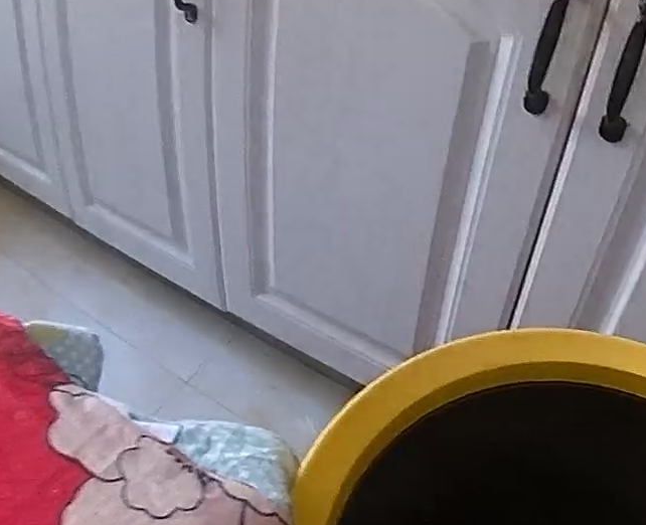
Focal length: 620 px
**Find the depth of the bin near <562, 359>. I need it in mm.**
292

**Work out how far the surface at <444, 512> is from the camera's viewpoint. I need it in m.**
0.342

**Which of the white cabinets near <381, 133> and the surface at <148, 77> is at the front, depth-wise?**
white cabinets near <381, 133>

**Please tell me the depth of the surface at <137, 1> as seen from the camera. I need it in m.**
0.690

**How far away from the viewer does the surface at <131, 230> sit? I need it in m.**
0.970

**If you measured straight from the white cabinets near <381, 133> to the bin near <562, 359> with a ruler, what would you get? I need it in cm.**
33.4

